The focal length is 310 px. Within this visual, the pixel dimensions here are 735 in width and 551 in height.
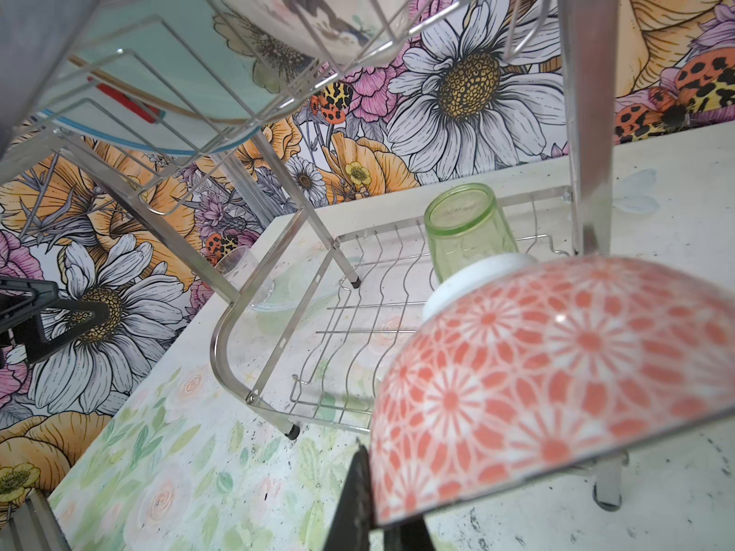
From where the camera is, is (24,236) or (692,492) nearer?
(692,492)

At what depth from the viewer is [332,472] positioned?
0.315 meters

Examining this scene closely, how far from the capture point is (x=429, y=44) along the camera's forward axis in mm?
486

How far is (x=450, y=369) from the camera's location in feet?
0.205

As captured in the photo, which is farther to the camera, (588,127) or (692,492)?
(692,492)

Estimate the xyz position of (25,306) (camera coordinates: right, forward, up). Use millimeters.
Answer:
(-266, 249, -23)

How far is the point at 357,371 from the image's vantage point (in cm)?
38.9

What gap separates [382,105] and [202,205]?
523mm

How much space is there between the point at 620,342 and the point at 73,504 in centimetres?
74.5

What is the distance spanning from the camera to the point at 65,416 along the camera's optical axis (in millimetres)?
598

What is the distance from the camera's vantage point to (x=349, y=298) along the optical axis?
496 mm

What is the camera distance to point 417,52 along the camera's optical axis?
0.500 metres

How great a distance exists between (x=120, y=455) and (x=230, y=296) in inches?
16.24

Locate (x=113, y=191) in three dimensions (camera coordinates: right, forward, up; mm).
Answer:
(-200, 255, 61)

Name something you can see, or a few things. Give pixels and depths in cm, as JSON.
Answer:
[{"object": "green tumbler", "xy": [467, 233], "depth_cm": 24.7}, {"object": "pink patterned bowl", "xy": [589, 372], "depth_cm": 4.8}]

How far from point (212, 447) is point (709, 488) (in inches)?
19.79

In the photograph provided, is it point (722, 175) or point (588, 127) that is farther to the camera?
point (722, 175)

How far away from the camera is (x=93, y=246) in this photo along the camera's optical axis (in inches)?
25.40
